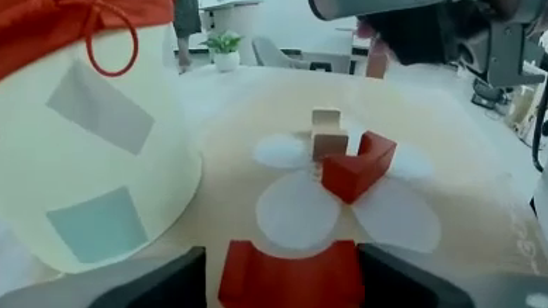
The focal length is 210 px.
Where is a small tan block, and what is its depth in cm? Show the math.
Pixel: (328, 139)
Edges: (310, 135), (347, 135)
Apparent size = 347 − 310 = 37 px
True size ≈ 3.2 cm
Depth = focal length × true size / apparent size = 210 × 3.2 / 37 = 18.2 cm
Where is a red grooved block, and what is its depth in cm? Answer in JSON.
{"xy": [292, 280], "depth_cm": 8.9}
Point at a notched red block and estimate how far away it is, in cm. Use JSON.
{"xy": [358, 165], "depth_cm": 14.4}
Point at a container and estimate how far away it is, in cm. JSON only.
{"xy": [90, 162], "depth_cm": 8.1}
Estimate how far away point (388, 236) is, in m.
0.126
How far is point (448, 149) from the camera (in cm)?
20.5
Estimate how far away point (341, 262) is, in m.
0.096
